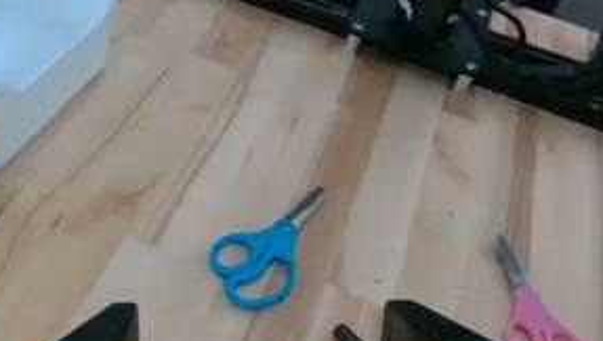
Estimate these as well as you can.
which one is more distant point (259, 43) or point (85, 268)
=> Point (259, 43) is deeper.
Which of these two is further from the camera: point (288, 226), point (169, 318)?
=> Point (288, 226) is farther.
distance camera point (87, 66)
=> It's 510 mm away.
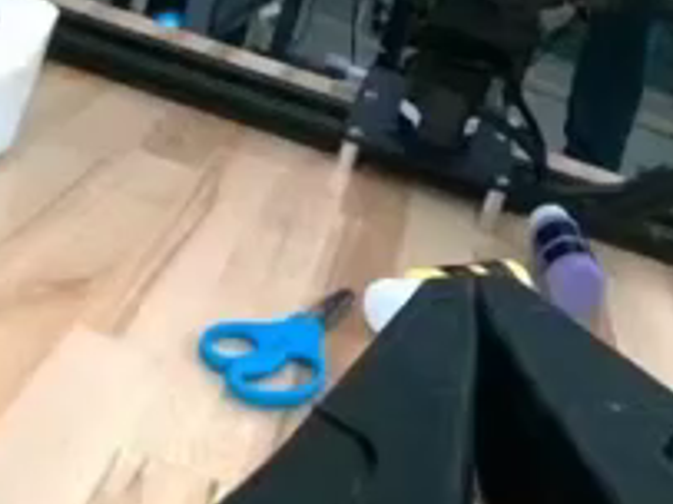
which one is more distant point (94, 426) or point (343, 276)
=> Point (343, 276) is deeper.
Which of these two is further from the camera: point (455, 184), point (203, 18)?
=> Point (203, 18) is farther.
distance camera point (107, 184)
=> It's 605 mm away.
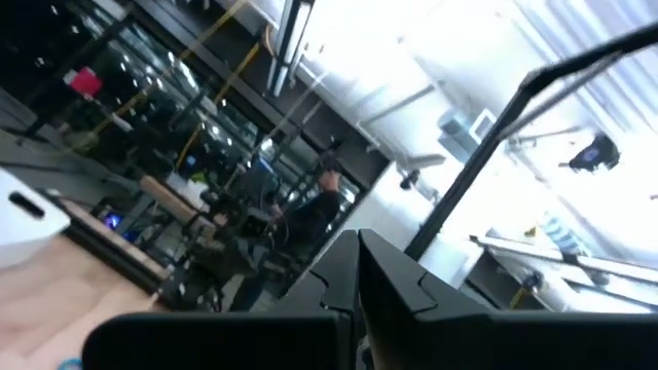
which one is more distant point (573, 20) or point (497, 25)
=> Point (497, 25) is deeper.
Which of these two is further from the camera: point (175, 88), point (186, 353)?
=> Point (175, 88) is farther.
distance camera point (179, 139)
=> It's 4395 mm away.
